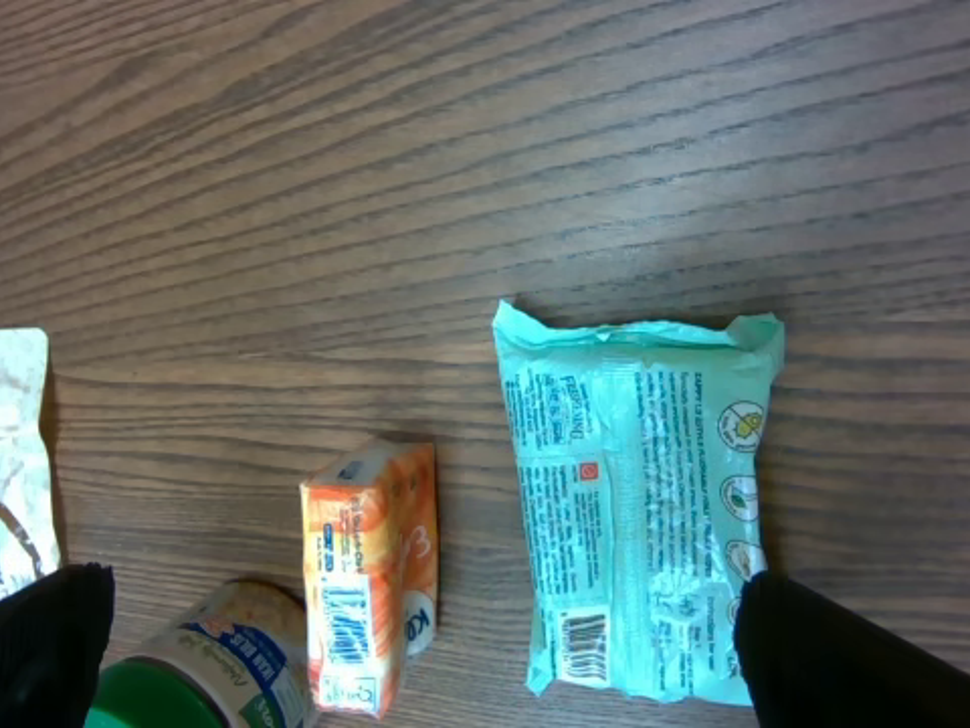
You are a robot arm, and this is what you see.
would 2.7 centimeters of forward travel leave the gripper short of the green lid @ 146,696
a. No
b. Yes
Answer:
b. Yes
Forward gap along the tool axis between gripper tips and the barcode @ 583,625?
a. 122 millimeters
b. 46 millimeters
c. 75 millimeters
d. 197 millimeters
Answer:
c. 75 millimeters
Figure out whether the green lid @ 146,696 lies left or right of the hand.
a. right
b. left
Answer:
b. left
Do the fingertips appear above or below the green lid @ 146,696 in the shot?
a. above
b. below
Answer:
a. above
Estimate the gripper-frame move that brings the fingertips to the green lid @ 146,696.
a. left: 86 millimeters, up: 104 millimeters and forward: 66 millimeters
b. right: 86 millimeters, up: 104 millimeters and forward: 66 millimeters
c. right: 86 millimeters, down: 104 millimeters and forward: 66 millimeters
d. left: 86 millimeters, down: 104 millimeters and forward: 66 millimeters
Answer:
d. left: 86 millimeters, down: 104 millimeters and forward: 66 millimeters
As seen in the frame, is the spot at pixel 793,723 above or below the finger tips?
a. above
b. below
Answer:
b. below
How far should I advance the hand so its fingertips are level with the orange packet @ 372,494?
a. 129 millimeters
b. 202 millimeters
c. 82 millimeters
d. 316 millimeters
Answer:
c. 82 millimeters
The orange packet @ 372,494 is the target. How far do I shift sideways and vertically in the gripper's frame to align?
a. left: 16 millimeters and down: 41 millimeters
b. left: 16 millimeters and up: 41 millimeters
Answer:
a. left: 16 millimeters and down: 41 millimeters
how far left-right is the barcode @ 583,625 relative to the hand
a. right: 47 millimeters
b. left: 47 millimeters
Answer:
a. right: 47 millimeters
